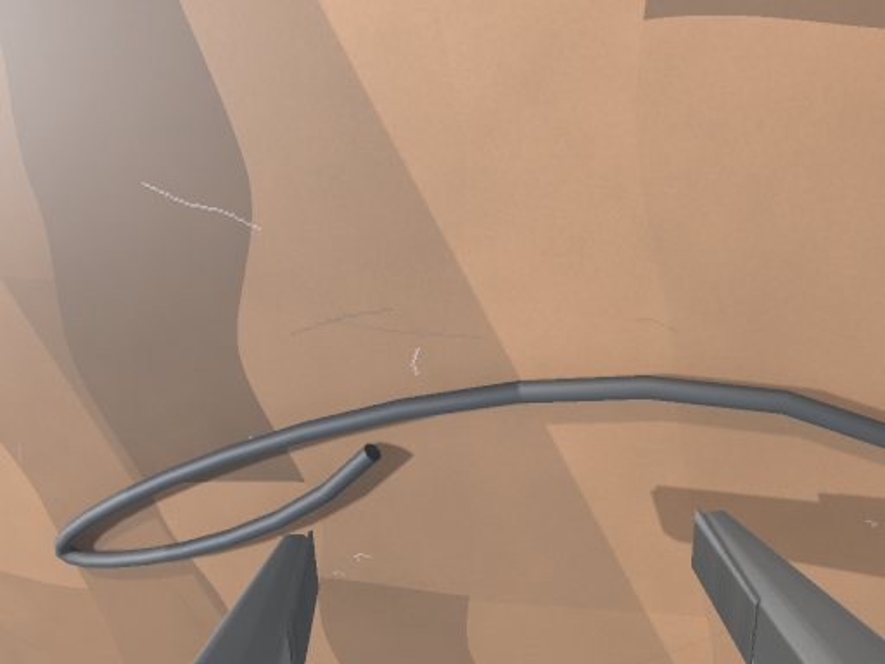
Left or right of the claw is the point at x=668, y=251? Tell me briefly.
Pretty sure it's right.

Before grasping the point at x=95, y=628, does the gripper need to go left? True or false?
true

The point at x=180, y=554: lateral and vertical shift needed to align the TCP? In m, please. A rough figure will do. Reply in plain English.
0.08m to the left and 0.03m down in the gripper's own frame.

How far forward of the tool tip is the point at x=95, y=628, along the tool axis? In m, please. A rough figure will do. Tell me briefly.
About 0.07m along the axis.

how far in front of the tool tip is the point at x=180, y=554, along the approach
In m, please. A rough figure will do. Tell me briefly.
Approx. 0.05m.

